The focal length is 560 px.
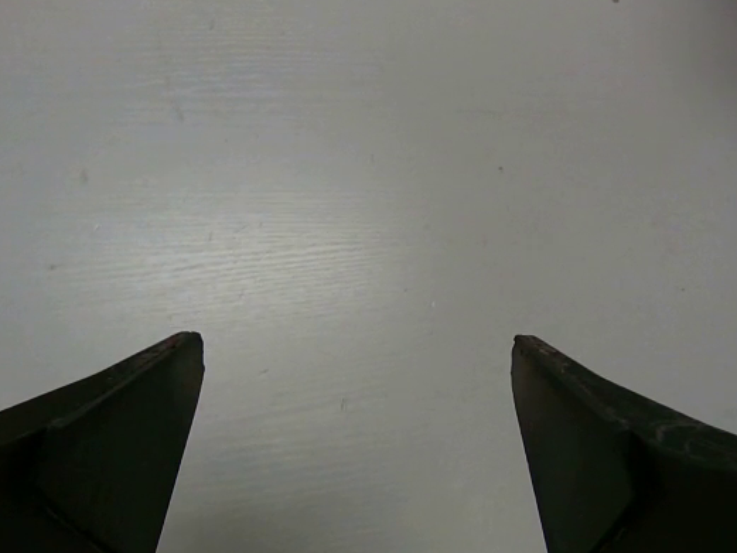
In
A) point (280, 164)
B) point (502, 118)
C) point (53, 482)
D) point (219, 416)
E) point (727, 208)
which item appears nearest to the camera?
point (53, 482)

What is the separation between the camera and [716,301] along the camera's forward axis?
40.6 centimetres

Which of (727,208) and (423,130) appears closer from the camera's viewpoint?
(423,130)

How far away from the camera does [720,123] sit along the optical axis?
0.438 metres

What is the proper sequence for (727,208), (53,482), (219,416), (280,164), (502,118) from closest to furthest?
(53,482)
(219,416)
(280,164)
(502,118)
(727,208)

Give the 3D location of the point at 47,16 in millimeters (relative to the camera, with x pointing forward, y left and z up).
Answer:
(310, 179, 145)

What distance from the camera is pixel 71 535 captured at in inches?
3.46

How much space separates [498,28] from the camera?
0.394 m

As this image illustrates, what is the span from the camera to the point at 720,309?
40.6 centimetres

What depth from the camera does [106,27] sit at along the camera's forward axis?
12.53 inches

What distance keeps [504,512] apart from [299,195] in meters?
0.228

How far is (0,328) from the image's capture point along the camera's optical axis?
278mm

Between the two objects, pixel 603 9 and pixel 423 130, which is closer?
pixel 423 130

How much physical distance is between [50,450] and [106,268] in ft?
0.772

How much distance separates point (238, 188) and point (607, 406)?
268 millimetres

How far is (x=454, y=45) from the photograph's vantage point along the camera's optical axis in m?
0.381

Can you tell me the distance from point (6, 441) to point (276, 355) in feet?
0.779

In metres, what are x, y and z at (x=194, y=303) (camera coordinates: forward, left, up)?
(0.306, 0.096, -0.015)

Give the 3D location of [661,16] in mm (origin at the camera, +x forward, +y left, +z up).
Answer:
(441, -235, 209)

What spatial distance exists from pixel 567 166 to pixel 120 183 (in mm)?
290

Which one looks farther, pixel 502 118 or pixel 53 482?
pixel 502 118

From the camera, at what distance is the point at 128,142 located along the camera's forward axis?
311mm

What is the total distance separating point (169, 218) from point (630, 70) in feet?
1.161
